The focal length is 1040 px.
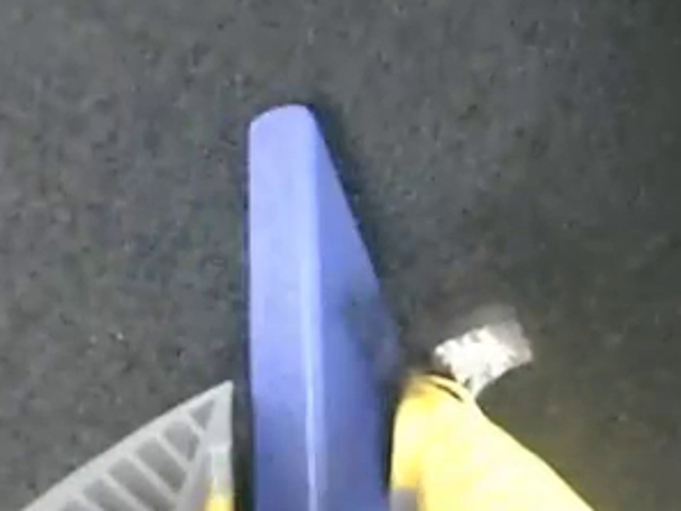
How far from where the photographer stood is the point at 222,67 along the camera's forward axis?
0.412 ft

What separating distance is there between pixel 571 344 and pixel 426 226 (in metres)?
0.026

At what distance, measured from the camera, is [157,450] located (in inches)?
4.45

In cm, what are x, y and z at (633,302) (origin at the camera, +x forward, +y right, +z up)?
(14.1, 3.9, -0.6)

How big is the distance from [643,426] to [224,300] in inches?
2.38

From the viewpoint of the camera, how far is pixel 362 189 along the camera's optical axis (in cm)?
13.2

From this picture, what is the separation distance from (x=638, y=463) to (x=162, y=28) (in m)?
0.087

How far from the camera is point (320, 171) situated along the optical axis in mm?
124

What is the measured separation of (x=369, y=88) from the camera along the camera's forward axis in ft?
0.422

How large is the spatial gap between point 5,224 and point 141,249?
0.054 ft

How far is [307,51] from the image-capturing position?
0.126 meters

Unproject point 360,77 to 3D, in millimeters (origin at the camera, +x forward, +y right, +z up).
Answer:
(128, 2, 22)

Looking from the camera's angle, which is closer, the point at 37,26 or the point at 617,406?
the point at 37,26

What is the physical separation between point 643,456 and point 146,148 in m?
0.080

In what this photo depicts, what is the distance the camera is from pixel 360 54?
0.127 meters

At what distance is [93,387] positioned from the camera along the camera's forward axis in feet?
0.434

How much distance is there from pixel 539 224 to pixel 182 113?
4.8 centimetres

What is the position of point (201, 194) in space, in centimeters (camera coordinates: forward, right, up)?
(12.9, -1.7, 0.8)

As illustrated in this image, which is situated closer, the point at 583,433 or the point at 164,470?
the point at 164,470

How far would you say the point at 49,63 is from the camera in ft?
0.402
